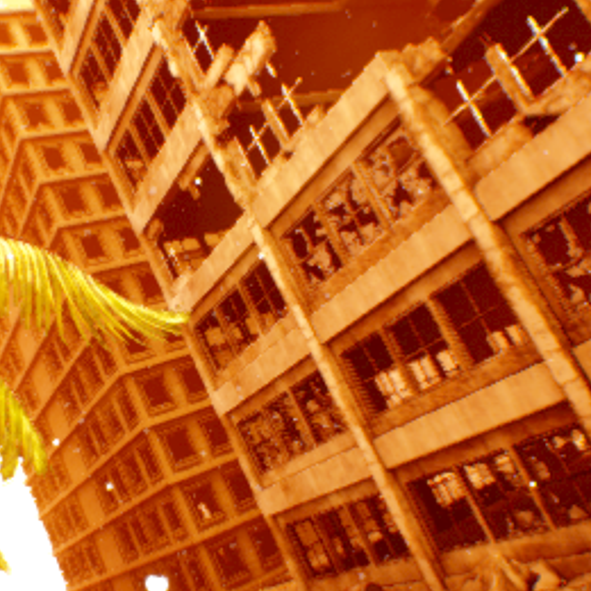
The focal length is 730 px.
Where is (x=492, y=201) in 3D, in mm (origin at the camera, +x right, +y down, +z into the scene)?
(2965, -1435, 12798)

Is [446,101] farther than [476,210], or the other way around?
[446,101]

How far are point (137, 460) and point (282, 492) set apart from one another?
21.3 m

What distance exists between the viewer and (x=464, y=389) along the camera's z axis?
14.1 metres

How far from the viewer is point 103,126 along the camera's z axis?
72.0 feet

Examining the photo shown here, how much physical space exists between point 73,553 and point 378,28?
41390 millimetres

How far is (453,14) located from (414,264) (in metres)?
8.72

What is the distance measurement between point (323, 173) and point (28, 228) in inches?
1265

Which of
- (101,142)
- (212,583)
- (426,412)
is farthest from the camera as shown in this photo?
(212,583)

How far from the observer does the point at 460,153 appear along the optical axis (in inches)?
525

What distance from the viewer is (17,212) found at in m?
43.3

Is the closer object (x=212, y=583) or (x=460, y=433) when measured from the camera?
(x=460, y=433)

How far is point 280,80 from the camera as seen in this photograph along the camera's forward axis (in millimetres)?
24641

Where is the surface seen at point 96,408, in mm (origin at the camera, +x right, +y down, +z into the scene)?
(-11634, 6578, 40429)

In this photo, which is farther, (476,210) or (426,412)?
(426,412)

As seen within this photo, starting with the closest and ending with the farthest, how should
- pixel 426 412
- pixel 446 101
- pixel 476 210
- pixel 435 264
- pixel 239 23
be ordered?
1. pixel 476 210
2. pixel 435 264
3. pixel 426 412
4. pixel 239 23
5. pixel 446 101

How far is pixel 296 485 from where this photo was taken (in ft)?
60.3

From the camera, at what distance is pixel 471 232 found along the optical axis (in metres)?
13.1

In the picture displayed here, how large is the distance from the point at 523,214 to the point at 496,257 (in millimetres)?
769

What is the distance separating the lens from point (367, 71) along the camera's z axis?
14.1 m

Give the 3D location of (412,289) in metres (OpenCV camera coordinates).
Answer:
(2.03, -0.03, 14.54)

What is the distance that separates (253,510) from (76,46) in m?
24.3

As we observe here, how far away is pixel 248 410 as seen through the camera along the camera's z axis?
63.9 feet
